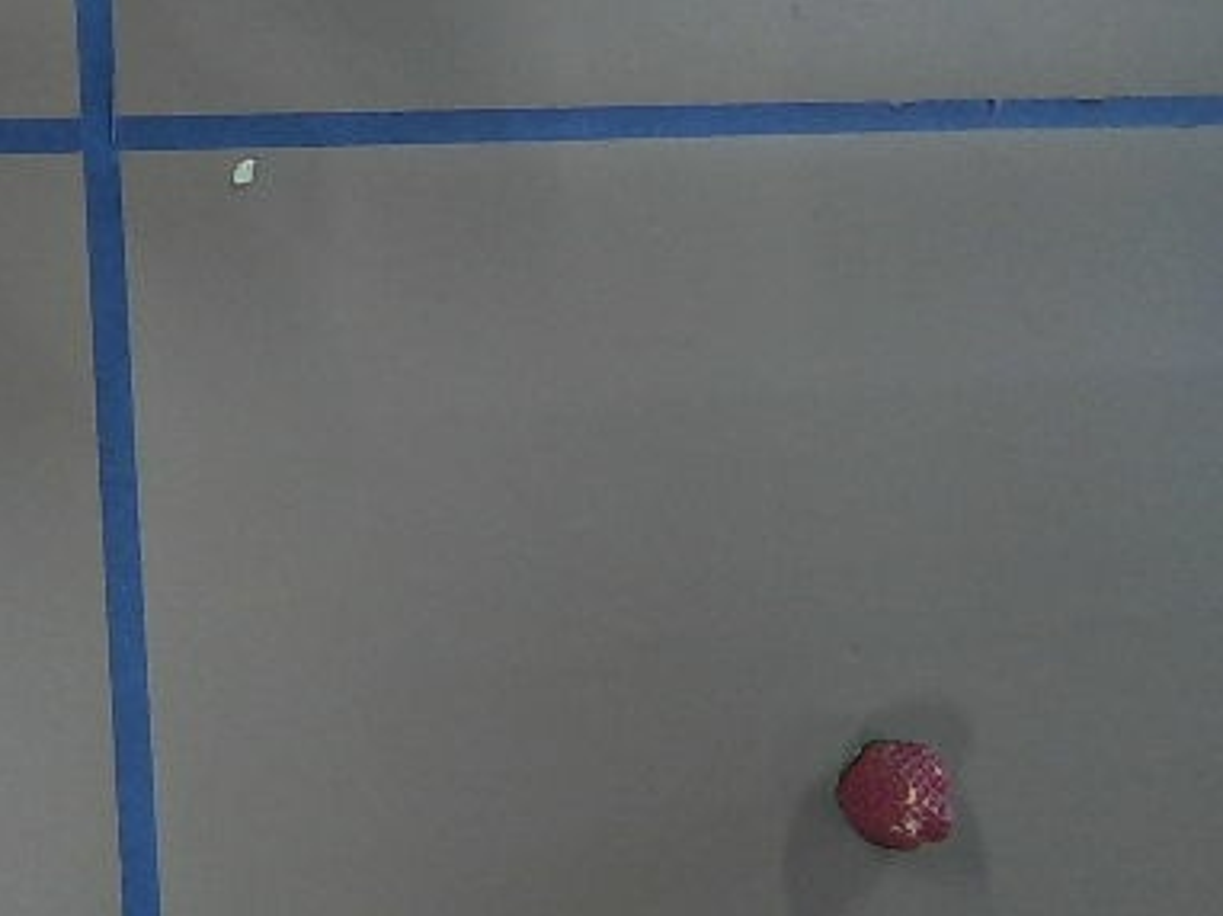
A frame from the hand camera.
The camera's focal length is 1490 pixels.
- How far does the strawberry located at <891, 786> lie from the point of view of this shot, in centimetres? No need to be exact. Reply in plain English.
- The camera is separated from the strawberry located at <891, 786> by 41 cm.
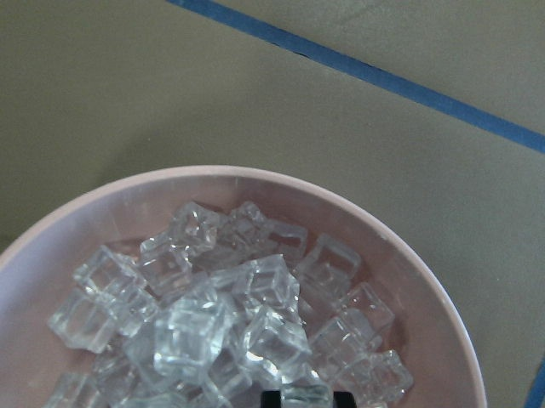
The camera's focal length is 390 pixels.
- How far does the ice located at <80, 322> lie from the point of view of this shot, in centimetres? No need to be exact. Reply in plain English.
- The camera is separated from the ice located at <80, 322> by 19 cm.
